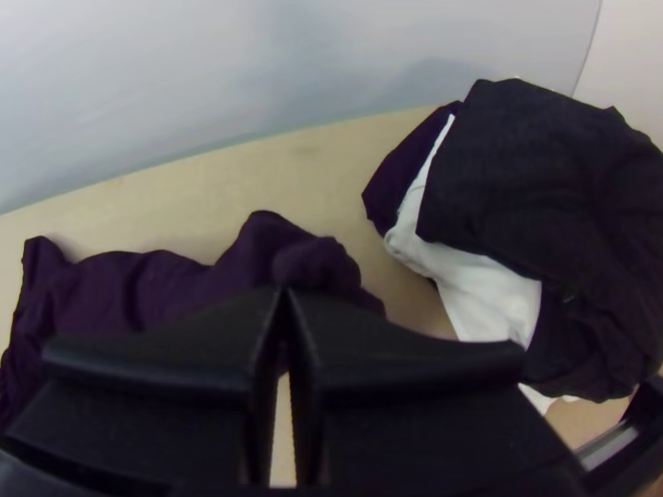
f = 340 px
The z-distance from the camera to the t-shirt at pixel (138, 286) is 0.333 m.
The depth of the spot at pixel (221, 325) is 0.061 m.
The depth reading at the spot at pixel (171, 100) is 0.407 m.
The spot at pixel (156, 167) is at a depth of 0.454 m.
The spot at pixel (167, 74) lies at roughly 0.369 m from the camera.
